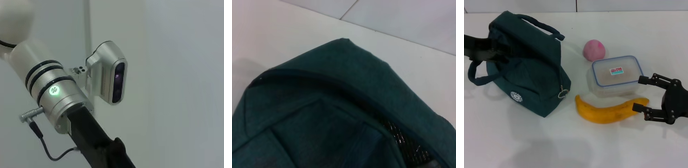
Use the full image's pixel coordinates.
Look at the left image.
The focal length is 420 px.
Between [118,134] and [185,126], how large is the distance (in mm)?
380

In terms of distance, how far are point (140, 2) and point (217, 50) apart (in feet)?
1.151

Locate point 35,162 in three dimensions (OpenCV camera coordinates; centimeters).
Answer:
(-26.7, 27.4, 145.1)

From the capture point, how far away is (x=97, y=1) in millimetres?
1372

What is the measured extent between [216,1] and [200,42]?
87 millimetres

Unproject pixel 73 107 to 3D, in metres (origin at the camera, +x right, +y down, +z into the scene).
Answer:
(-0.049, 0.031, 0.536)

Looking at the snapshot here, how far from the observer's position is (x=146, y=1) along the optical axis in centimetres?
105.0

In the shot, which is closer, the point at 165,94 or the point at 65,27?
the point at 165,94

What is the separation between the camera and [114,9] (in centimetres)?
124.2

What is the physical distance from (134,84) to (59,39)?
0.468 m

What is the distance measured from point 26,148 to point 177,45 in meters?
0.754

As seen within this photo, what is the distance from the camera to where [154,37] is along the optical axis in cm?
101.7

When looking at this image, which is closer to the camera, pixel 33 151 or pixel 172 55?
pixel 172 55

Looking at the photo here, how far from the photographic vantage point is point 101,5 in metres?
1.340

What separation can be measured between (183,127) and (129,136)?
294 mm

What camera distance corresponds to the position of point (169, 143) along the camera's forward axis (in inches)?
37.54

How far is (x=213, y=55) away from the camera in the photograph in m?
0.796

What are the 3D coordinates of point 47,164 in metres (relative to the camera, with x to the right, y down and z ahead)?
(-0.229, 0.283, 1.458)

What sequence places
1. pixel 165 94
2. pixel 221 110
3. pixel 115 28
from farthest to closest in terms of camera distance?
pixel 115 28 > pixel 165 94 > pixel 221 110

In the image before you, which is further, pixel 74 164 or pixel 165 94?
pixel 74 164

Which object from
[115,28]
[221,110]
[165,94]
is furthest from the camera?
[115,28]

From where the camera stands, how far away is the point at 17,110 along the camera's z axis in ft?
4.756

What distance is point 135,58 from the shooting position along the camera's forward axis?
3.655ft
